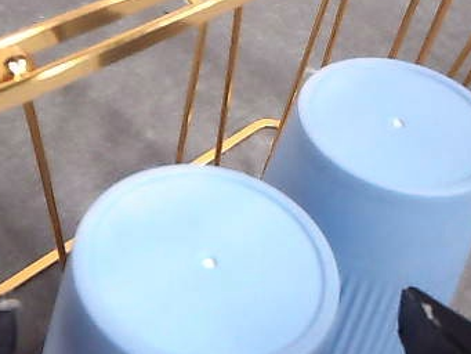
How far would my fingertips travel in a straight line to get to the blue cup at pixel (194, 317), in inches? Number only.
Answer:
0.2
